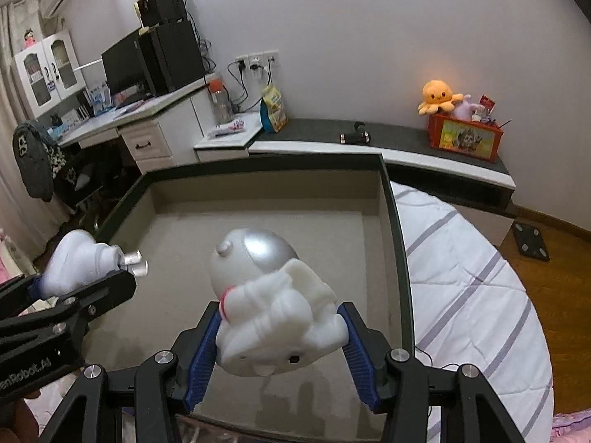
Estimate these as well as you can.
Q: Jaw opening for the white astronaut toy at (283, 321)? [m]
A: 0.043
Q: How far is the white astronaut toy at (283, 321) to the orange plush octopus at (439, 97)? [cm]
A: 110.3
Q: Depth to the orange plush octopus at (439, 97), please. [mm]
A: 743
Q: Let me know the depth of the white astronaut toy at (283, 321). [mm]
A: 79
